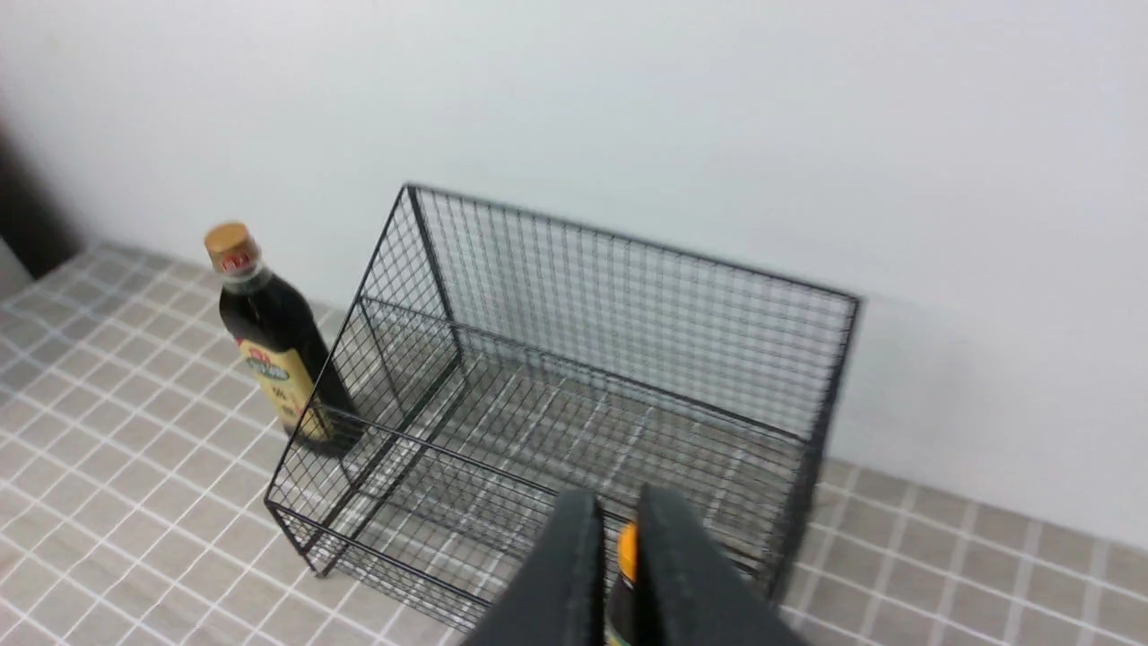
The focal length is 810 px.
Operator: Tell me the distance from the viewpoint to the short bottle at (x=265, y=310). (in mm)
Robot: 611 mm
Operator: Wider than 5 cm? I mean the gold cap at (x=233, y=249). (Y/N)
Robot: N
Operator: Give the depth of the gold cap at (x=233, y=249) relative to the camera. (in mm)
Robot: 583 mm
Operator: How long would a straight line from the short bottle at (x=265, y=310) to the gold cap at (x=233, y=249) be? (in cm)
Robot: 5.2 cm
